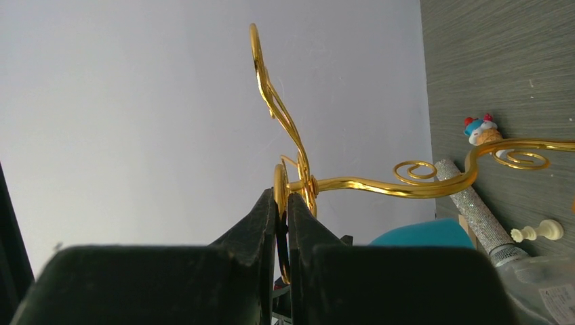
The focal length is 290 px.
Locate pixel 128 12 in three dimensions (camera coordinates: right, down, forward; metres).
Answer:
(-0.342, -0.322, 0.617)

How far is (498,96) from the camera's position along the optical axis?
42.8 cm

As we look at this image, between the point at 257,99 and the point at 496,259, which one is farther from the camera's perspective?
the point at 257,99

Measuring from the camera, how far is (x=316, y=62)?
0.661 m

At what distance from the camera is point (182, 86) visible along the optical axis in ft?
2.125

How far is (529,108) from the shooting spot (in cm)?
37.9

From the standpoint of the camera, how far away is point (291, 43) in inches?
25.64

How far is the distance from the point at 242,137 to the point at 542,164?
20.88 inches

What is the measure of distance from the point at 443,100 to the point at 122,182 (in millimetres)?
708

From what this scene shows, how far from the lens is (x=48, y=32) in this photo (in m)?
0.612

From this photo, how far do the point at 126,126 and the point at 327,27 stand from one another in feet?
1.642

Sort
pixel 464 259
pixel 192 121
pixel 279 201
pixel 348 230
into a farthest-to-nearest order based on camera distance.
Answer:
pixel 348 230, pixel 192 121, pixel 279 201, pixel 464 259

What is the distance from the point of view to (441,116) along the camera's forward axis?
0.574m

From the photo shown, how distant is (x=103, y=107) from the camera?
2.107ft

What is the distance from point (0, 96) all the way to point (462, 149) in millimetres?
947

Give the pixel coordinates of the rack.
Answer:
(280,186)

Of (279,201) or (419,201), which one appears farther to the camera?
(419,201)

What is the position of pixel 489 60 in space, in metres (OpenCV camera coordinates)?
(0.298, -0.154, 0.433)
